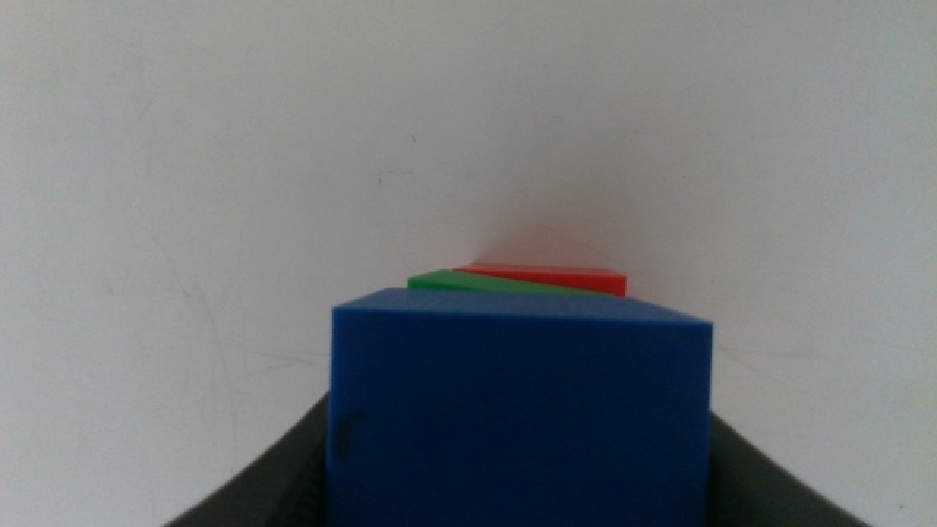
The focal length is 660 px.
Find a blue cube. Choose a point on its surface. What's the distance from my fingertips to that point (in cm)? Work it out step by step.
Where the fingertips would meet: pixel (499, 445), depth ≈ 11.9 cm
Blue cube: pixel (521, 403), depth ≈ 9.5 cm
Ahead = object depth - fingertip depth = 9.5 - 11.9 = -2.4 cm
Right of the fingertips ≈ 0.2 cm
Down from the fingertips ≈ -1.2 cm
Total distance = √(ahead² + right² + down²) = √((-2.4)² + 0.2² + (-1.2)²) = 2.7 cm
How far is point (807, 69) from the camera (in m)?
0.228
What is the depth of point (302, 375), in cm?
24.1
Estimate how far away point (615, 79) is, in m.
0.234
